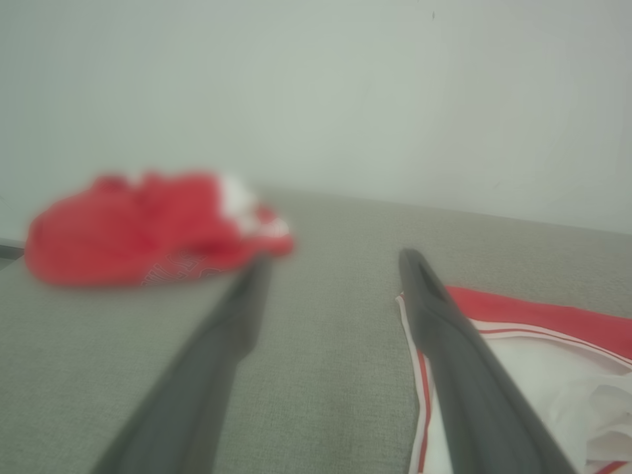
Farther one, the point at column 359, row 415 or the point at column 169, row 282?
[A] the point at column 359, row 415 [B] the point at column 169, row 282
B
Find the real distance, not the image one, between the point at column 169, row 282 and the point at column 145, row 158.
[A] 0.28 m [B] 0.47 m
B
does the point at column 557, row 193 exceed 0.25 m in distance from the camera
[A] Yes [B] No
A
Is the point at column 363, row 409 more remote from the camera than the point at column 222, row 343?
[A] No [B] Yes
B
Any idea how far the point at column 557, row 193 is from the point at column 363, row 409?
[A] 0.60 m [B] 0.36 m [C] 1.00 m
A
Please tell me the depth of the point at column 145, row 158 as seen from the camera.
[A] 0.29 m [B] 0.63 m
B
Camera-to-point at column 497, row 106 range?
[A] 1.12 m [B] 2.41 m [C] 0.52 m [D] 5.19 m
C
